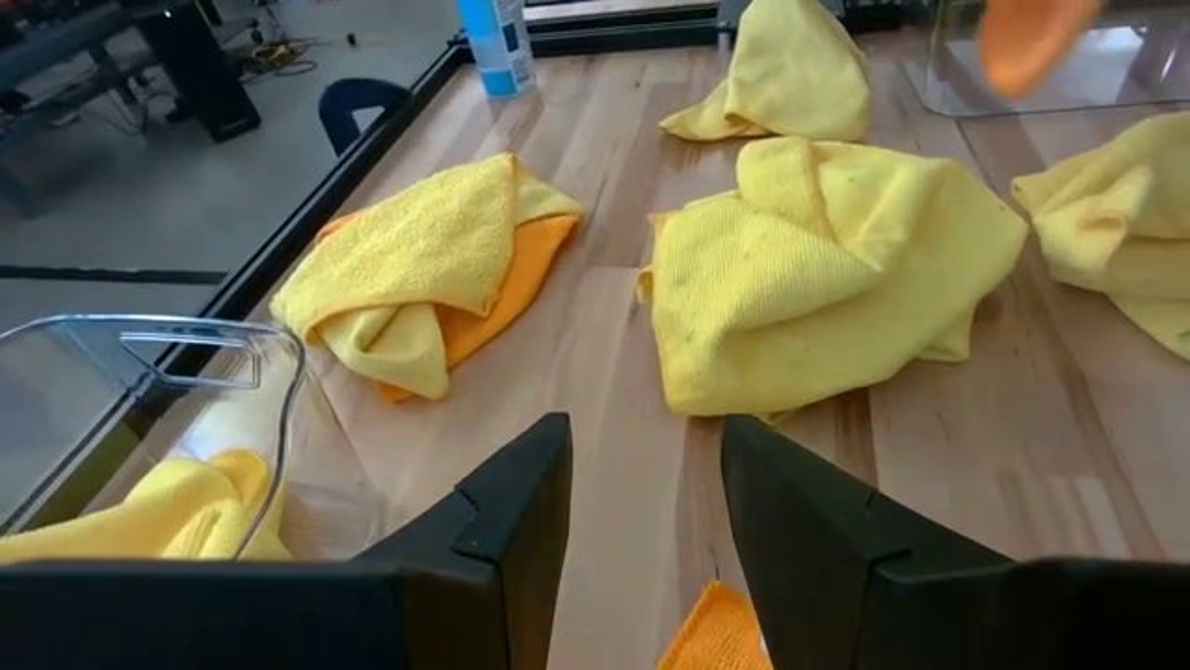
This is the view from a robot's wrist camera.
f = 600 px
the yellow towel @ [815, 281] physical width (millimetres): 194
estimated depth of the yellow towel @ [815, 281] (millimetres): 264
